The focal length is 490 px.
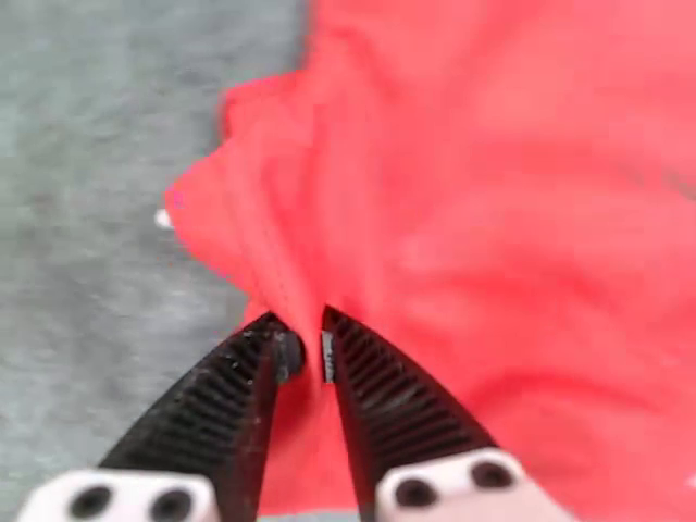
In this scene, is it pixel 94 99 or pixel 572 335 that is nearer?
pixel 94 99

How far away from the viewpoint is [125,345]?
14.8cm

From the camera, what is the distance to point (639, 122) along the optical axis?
0.123m

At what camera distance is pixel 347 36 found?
11.2 cm

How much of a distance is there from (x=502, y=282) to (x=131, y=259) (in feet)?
0.338

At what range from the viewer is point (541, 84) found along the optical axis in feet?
0.389

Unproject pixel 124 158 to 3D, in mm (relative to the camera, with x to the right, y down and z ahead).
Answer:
(-55, -24, 126)

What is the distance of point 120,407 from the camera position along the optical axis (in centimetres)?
15.8

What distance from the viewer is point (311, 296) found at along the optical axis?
5.10 inches

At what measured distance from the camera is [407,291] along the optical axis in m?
0.137

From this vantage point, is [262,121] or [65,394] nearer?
[262,121]

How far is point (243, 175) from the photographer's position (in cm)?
11.8

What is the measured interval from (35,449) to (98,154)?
105 mm

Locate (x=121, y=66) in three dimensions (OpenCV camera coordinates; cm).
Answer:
(-5.2, -4.4, 11.7)

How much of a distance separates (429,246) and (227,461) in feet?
0.247

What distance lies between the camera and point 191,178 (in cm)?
12.3

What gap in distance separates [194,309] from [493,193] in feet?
0.294

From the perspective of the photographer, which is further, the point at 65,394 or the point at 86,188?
the point at 65,394

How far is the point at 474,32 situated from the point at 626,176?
0.179 feet

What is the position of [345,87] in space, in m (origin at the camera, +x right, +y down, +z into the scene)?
(0.001, -0.039, 0.116)
